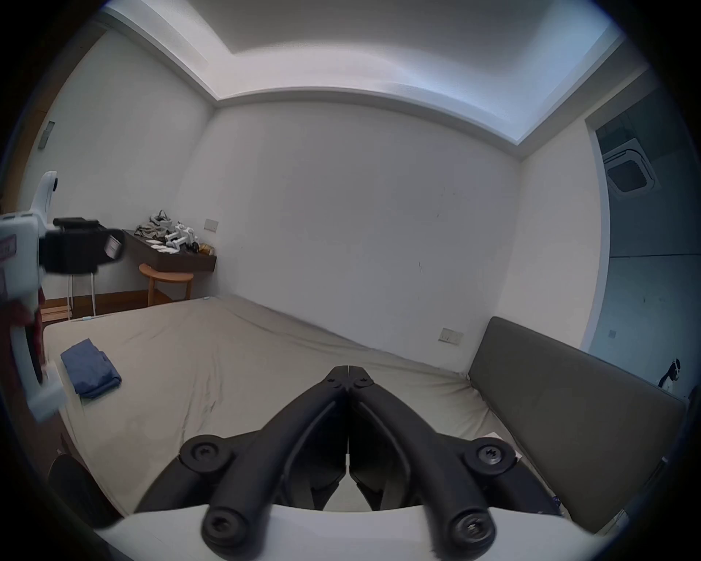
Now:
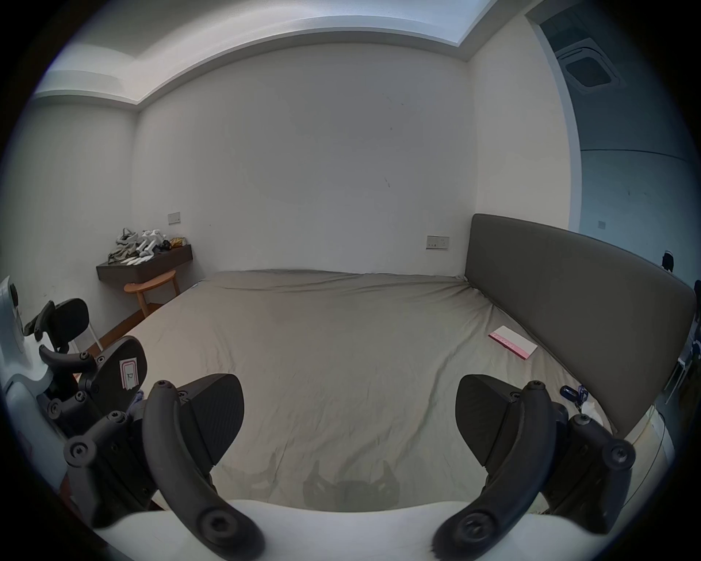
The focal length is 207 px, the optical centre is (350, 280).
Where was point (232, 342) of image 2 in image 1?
[226, 373]
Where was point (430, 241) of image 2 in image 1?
[444, 334]
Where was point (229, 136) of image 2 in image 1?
[289, 172]
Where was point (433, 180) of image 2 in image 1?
[463, 275]
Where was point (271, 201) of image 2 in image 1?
[306, 250]
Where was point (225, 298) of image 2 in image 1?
[232, 325]
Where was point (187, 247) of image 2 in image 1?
[213, 258]
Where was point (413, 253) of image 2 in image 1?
[424, 341]
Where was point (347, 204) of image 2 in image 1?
[376, 277]
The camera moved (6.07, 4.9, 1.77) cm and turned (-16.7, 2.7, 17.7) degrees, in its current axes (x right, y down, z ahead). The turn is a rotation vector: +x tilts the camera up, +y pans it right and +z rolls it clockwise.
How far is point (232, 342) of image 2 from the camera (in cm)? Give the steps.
In image 1: (226, 373)
Lens distortion: too large to triangulate
Depth by eye ≈ 71.6 cm
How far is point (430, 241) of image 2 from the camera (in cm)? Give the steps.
In image 1: (444, 334)
Lens distortion: too large to triangulate
Depth by eye ≈ 141.8 cm
